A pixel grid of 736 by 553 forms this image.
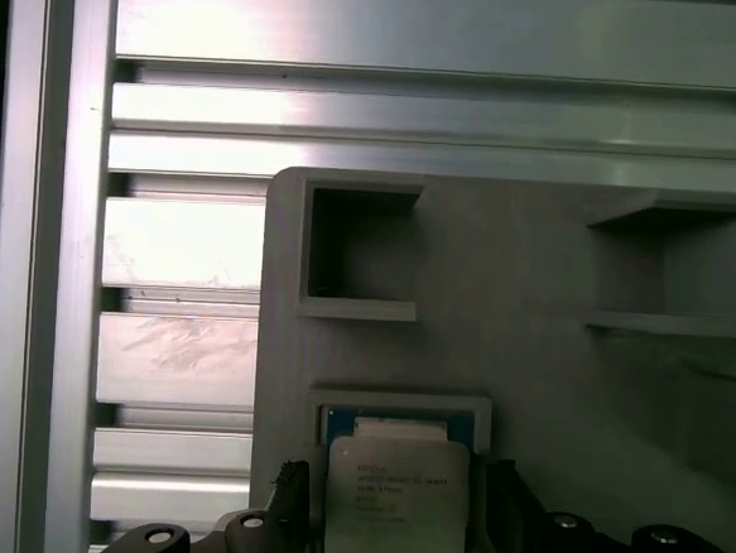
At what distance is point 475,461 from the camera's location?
0.517 feet

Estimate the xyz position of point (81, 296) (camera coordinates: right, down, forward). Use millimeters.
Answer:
(-99, 7, 171)

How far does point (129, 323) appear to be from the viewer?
0.562ft

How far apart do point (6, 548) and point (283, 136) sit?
0.169 meters

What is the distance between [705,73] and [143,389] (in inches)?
8.91

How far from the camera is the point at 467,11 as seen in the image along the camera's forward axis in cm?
17.5

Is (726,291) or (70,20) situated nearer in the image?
(726,291)

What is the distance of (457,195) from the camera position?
0.168 meters

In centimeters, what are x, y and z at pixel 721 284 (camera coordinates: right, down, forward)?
(10.0, 0.2, 14.1)

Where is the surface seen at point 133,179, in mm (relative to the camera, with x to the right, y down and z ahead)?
(-82, -34, 175)

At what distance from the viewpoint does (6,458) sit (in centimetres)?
16.8

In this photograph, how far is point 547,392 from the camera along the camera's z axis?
0.167 m

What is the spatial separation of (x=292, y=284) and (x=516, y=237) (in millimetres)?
77

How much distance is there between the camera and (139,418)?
173mm

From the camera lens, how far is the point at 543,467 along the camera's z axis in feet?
0.546

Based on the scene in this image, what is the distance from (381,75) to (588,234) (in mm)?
90

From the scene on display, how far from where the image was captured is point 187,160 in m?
0.173

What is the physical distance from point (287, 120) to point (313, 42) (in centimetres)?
2.9

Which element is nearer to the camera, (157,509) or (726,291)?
(726,291)

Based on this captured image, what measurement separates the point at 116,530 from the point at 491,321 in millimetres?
147
